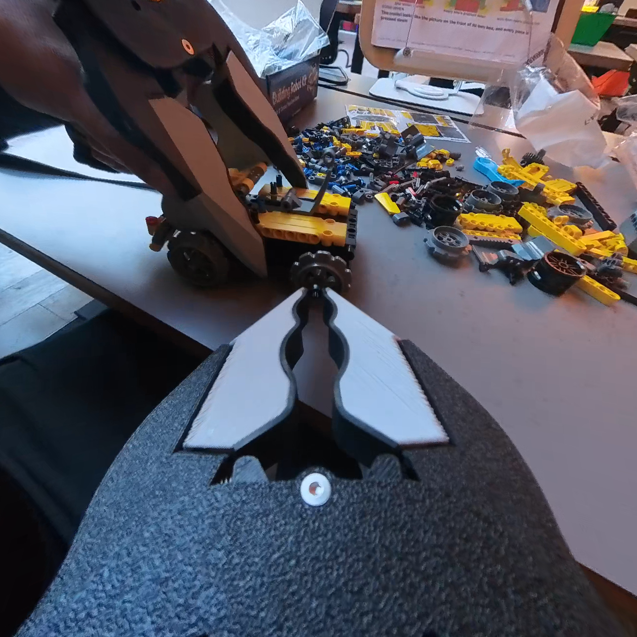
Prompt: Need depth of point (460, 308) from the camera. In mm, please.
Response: Somewhere near 197 millimetres.

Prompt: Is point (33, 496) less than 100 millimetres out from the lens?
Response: nope

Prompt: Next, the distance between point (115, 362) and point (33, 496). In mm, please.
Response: Looks like 103 millimetres.

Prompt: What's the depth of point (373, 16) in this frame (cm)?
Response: Somewhere near 41.4 centimetres.

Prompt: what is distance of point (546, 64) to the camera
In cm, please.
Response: Roughly 35.1 centimetres from the viewpoint.

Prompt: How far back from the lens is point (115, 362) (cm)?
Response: I'd estimate 24.4 centimetres.

